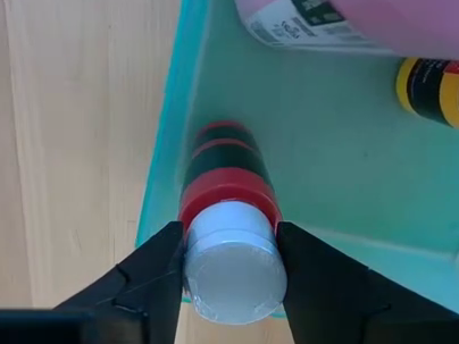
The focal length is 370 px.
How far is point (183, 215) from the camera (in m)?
0.113
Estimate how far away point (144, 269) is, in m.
0.074
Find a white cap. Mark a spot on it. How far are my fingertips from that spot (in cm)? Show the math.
Where the fingertips would meet: at (228, 238), depth ≈ 11.0 cm
White cap: at (234, 274), depth ≈ 9.1 cm
Ahead = object depth − fingertip depth = 9.1 − 11.0 = -1.9 cm
Right of the fingertips ≈ 0.0 cm
Down from the fingertips ≈ 0.6 cm
Straight-line distance = √(ahead² + right² + down²) = √((-1.9)² + 0.0² + 0.6²) = 2.0 cm
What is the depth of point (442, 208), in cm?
19.2
